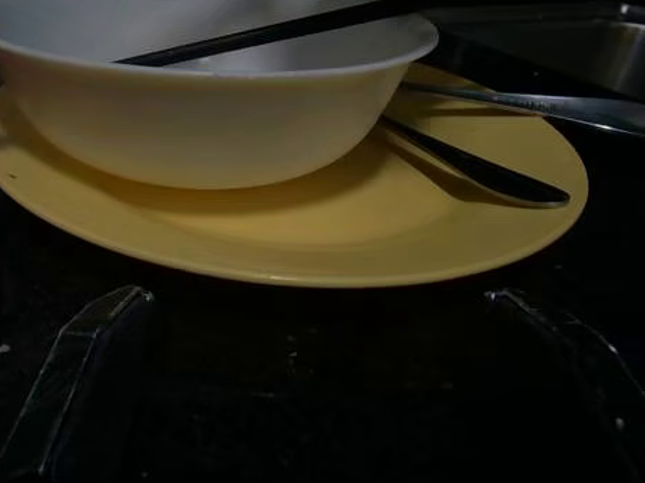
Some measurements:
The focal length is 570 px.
<question>what is distance of the point at column 268, row 213 to the camera
Measure in millimetres. Tell me briefly.</question>
<answer>Around 182 millimeters.</answer>
<question>Can you estimate how far the black chopstick @ column 275, row 32 is from the point at column 190, row 59? Measure in millimetres. Tell me briefly.</question>
<answer>They're about 36 millimeters apart.</answer>
<question>what depth is the black chopstick @ column 275, row 32 at
Measure in millimetres. Tell me briefly.</question>
<answer>Estimated at 222 millimeters.</answer>
<question>How far from the camera would you say the point at column 3, row 169 is? Measure in millimetres. Tell me briefly.</question>
<answer>Around 147 millimeters.</answer>
<question>What depth would a depth sensor at the camera report for the point at column 46, row 0? Measure in millimetres. Tell me briefly.</question>
<answer>Roughly 204 millimeters.</answer>
